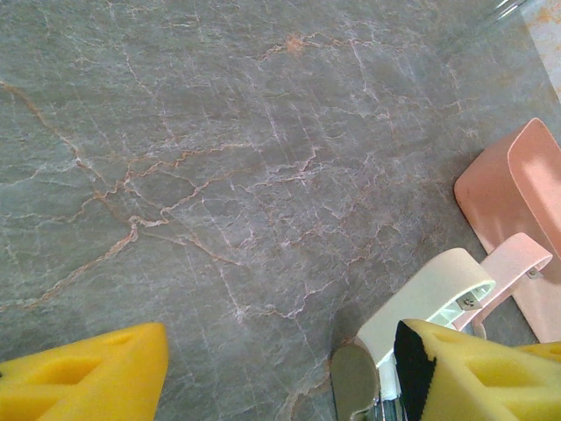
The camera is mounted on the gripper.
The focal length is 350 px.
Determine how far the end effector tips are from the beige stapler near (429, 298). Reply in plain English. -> The beige stapler near (429, 298) is located 5.8 cm from the end effector's fingertips.
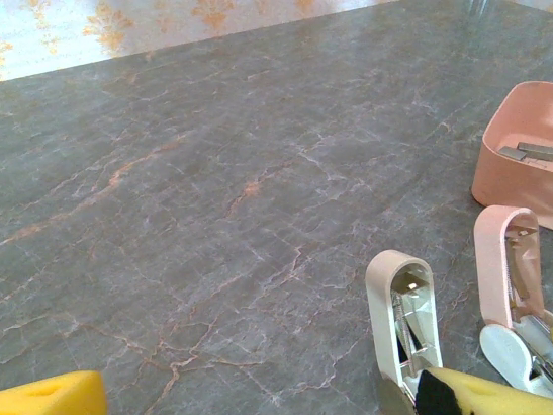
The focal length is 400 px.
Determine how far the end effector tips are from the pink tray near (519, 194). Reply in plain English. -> The pink tray near (519, 194) is located 24.4 cm from the end effector's fingertips.
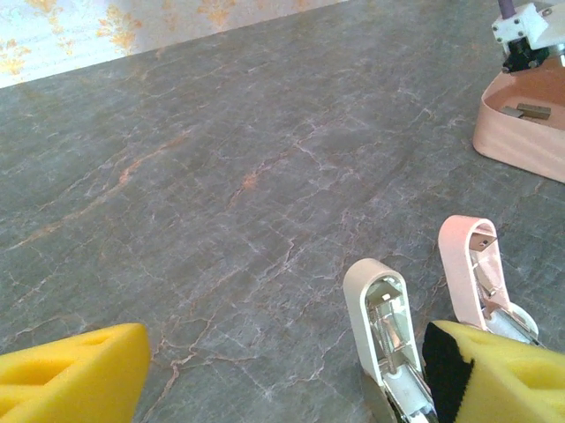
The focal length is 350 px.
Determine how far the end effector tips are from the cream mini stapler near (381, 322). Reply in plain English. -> The cream mini stapler near (381, 322) is located 6.6 cm from the end effector's fingertips.
